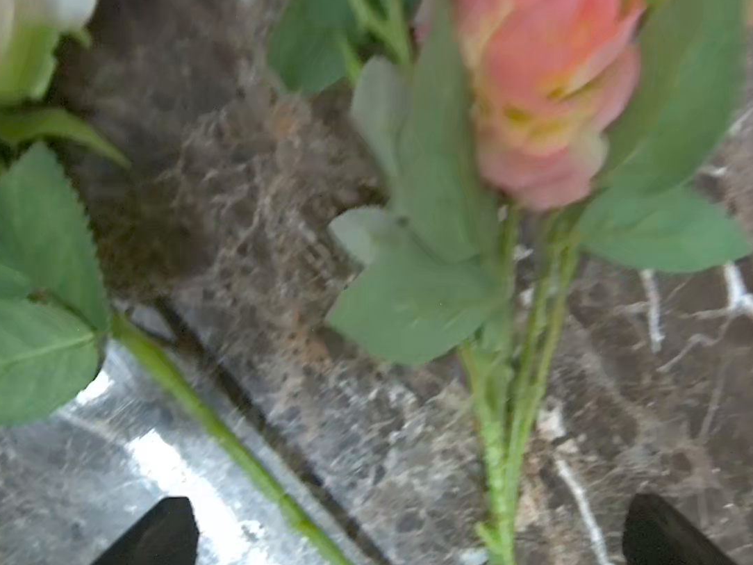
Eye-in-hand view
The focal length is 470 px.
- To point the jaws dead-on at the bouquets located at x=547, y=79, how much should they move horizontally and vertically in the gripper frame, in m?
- 0.034 m to the right and 0.073 m up
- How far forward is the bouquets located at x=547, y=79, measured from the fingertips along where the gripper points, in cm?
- 5.6 cm
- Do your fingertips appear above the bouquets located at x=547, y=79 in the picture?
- no
